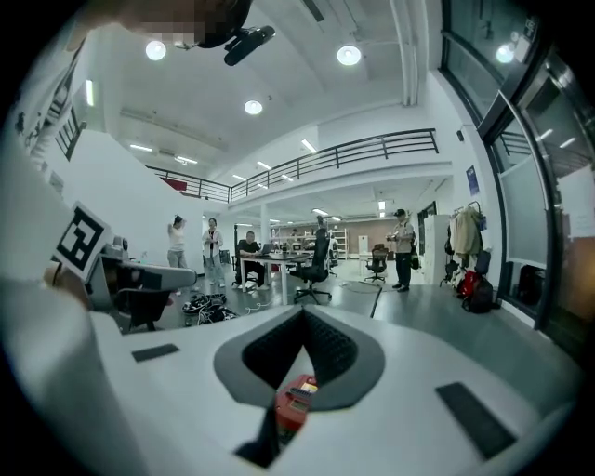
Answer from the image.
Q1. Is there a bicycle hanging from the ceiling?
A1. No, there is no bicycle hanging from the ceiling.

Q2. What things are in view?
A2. In view are a gripper with a red object, desks, office chairs, several people, hanging coats, bags, a railing and ceiling lights.

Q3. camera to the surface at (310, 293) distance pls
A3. About 232 centimeters.

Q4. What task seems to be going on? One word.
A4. Grasping

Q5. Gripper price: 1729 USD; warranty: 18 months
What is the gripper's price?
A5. 1729 USD

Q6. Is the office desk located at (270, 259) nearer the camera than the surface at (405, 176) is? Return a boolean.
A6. True

